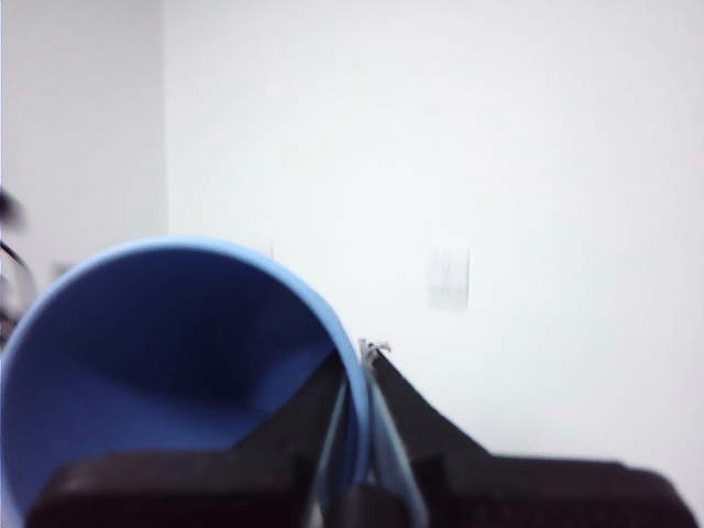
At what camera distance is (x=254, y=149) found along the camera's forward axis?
106.8 centimetres

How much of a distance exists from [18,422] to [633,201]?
79.9cm

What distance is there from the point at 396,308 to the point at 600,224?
1.287ft

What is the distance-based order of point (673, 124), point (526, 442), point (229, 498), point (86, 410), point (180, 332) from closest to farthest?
point (229, 498)
point (86, 410)
point (180, 332)
point (673, 124)
point (526, 442)

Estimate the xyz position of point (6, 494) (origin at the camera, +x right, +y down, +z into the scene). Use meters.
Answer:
(-0.076, 0.050, 0.105)

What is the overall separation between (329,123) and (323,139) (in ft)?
0.105

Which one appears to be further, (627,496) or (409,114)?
(409,114)

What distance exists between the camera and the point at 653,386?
29.09 inches

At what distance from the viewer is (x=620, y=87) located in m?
0.735

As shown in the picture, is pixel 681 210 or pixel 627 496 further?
pixel 681 210

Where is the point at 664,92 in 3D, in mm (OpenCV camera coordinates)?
(432, -241, 707)

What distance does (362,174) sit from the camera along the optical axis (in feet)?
3.194

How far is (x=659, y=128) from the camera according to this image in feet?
2.342

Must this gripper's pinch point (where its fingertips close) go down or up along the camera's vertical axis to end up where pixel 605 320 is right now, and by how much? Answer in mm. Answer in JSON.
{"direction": "down", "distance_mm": 64}

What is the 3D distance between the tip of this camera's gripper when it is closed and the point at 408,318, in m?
0.838

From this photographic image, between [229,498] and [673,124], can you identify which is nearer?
[229,498]

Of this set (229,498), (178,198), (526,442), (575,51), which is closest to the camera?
(229,498)

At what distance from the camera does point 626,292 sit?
0.751m

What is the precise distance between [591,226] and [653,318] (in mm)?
162

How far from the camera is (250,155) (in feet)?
3.529

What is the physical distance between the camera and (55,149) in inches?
39.81

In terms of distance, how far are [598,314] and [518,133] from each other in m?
0.317

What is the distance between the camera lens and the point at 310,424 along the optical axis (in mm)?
89

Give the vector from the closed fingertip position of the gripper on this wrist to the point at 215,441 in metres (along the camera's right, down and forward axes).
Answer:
(-0.049, 0.034, 0.033)

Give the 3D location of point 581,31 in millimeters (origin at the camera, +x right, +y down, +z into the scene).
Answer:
(334, -350, 755)

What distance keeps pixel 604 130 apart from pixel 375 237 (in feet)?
1.419

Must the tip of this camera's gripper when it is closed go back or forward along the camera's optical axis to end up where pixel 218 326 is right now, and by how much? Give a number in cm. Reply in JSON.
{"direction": "forward", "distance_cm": 4.5}
